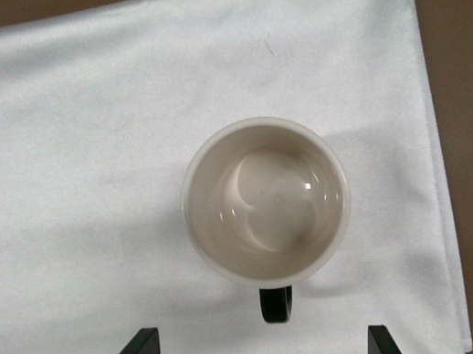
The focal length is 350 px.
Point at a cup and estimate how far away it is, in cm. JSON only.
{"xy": [266, 205], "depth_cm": 28.2}
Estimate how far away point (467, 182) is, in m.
0.273
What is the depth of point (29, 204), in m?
0.295
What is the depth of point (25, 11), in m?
0.291
